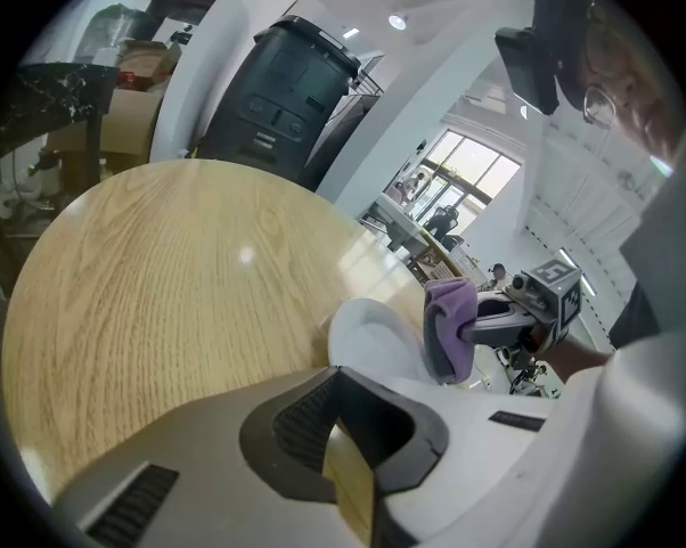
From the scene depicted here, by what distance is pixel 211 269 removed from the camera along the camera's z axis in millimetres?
114

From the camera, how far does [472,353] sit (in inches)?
6.96

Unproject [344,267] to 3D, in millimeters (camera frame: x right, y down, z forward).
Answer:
(2, -10, 240)

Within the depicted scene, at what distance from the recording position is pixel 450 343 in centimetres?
17.6

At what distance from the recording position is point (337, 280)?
0.681 feet

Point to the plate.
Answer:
(365, 341)

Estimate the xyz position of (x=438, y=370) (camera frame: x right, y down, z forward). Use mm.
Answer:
(129, 130, 195)

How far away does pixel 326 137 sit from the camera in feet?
3.359

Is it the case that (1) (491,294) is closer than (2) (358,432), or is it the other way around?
(2) (358,432)

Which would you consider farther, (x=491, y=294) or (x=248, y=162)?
(x=248, y=162)

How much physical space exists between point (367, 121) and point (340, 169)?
0.273m

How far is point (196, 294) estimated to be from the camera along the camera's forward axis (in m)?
0.094

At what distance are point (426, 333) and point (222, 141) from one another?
105.2 cm

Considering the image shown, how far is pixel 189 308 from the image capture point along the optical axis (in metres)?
0.086

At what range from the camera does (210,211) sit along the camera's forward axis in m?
0.154

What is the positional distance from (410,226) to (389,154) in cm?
34.6

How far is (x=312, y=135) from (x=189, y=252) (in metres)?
0.990

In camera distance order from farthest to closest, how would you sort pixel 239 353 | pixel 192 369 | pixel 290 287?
1. pixel 290 287
2. pixel 239 353
3. pixel 192 369

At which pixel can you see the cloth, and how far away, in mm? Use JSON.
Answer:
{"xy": [447, 327], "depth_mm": 169}
